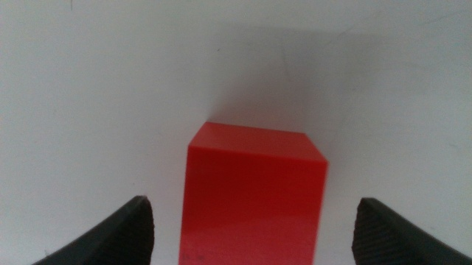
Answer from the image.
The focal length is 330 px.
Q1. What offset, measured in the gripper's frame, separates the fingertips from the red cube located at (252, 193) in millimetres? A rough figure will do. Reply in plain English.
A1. 1 mm to the left, 8 mm up and 5 mm forward to reach the red cube located at (252, 193).

